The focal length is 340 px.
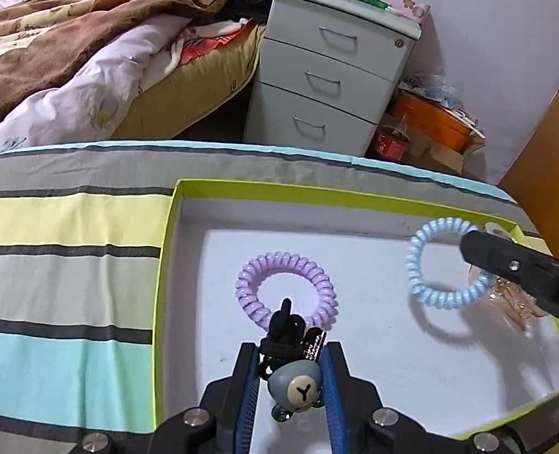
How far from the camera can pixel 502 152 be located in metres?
1.187

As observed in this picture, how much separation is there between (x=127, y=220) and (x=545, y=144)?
134.3cm

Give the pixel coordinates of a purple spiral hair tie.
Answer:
[286,291]

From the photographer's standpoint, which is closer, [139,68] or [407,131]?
[139,68]

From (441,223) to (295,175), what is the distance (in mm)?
120

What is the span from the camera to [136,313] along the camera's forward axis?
156 millimetres

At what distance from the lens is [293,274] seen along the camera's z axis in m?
0.193

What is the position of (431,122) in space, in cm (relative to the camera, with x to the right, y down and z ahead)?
(51.5, -37.1, 103.9)

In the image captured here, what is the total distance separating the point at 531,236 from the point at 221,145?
1.125ft

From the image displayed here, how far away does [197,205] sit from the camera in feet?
0.642

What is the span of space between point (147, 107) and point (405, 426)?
0.678m

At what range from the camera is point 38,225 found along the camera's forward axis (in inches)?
7.00

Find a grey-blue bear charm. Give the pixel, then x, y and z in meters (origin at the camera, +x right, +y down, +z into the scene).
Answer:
(296, 388), at (0.006, 0.054, 0.103)

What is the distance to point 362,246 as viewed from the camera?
0.222m

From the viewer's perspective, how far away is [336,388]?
0.086 meters

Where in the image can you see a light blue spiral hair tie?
(435, 266)

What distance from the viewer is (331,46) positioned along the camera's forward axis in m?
0.797

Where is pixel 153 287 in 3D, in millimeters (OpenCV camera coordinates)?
(-67, 31, 169)

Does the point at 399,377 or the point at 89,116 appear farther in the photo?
the point at 89,116

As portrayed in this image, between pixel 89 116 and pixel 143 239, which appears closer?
pixel 143 239
